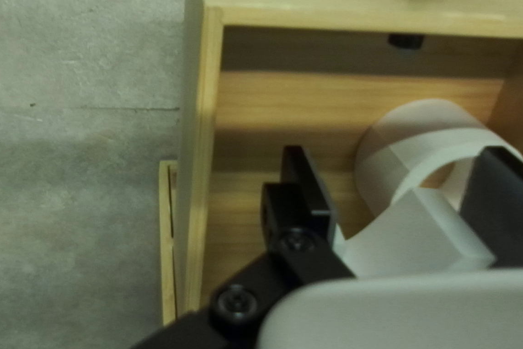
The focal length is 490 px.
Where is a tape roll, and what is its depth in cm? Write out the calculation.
Location: (429, 136)
Opposite edges: (365, 201), (478, 120)
Apparent span = sqrt((478 - 365)^2 + (201 - 120)^2) = 139 px
Actual span: about 5.9 cm
Distance from the camera = focal length * actual span / apparent span = 490 * 5.9 / 139 = 20.8 cm
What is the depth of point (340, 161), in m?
0.241
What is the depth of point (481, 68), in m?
0.221
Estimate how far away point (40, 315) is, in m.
0.426
